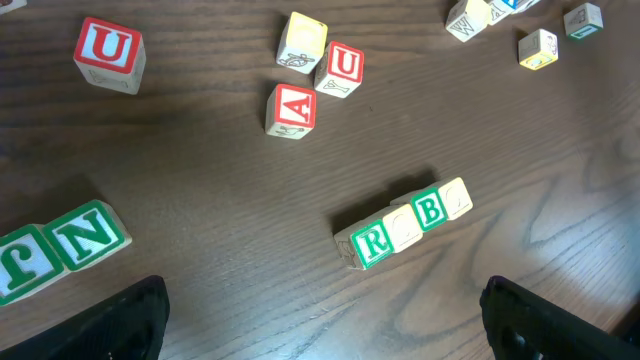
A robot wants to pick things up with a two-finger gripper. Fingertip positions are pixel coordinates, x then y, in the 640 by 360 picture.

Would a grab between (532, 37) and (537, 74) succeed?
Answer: Yes

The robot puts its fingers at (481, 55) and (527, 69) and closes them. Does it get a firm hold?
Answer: No

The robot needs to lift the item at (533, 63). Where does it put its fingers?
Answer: [[514, 32], [545, 74]]

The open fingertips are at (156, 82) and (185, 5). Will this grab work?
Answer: No

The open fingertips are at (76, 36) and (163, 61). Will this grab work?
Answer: Yes

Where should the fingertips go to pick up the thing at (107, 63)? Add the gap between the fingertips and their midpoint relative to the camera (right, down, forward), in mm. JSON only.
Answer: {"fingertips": [[69, 52], [159, 77]], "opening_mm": 53, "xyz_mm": [-137, -76, 214]}

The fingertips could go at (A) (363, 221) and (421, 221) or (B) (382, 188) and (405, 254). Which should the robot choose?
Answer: B

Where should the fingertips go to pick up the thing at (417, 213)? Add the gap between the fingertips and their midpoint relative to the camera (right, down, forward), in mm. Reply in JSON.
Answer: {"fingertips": [[386, 189], [411, 248]], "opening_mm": 55, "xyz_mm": [66, 33, 280]}

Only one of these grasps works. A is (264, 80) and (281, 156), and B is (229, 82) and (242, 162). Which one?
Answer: A

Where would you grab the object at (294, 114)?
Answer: [[244, 117], [322, 114]]

